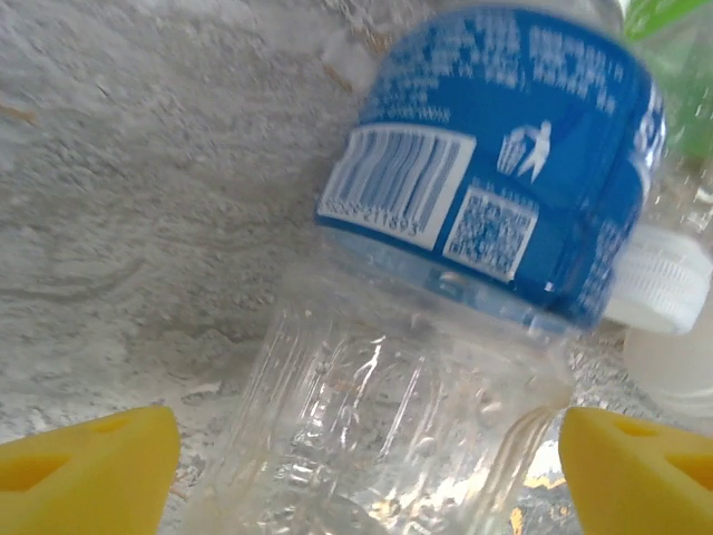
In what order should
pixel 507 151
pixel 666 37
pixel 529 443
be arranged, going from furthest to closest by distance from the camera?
1. pixel 529 443
2. pixel 666 37
3. pixel 507 151

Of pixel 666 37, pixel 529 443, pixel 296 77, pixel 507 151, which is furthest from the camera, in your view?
pixel 529 443

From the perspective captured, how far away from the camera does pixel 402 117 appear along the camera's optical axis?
2.84 inches

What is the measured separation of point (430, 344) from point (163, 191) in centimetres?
8.8

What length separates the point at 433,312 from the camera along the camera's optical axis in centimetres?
13.3

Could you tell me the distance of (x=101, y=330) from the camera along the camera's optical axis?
11.4 centimetres

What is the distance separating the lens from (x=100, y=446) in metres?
0.072

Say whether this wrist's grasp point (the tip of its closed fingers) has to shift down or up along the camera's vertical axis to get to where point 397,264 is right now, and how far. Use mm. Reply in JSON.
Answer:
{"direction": "up", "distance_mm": 36}

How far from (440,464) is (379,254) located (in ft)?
0.309

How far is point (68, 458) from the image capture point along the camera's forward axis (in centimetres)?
6.9

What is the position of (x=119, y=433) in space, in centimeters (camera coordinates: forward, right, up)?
(7.6, -4.3, -2.9)

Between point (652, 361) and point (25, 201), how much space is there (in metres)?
0.171

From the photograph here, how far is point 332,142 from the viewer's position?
4.90 inches

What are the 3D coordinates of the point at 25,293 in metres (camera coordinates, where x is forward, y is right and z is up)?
(0.109, -0.085, -0.006)

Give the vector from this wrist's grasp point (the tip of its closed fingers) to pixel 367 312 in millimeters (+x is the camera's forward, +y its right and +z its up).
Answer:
(36, 0, 22)

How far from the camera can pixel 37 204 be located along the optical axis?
4.29 inches

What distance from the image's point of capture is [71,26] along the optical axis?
10.9 centimetres

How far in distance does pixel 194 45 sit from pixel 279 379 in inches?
3.69

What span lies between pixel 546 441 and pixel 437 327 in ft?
0.184

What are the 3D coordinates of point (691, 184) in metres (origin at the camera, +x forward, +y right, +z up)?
(0.099, 0.075, 0.019)

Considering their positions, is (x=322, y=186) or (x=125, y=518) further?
(x=322, y=186)

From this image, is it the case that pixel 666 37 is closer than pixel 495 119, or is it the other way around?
pixel 495 119

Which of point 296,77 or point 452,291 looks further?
point 296,77

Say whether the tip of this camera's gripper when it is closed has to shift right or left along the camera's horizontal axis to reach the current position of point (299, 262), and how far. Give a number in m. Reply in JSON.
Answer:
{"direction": "left", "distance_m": 0.019}

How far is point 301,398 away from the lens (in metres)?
0.126

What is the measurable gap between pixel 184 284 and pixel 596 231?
0.099 meters

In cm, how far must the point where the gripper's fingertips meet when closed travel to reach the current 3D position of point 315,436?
4.0
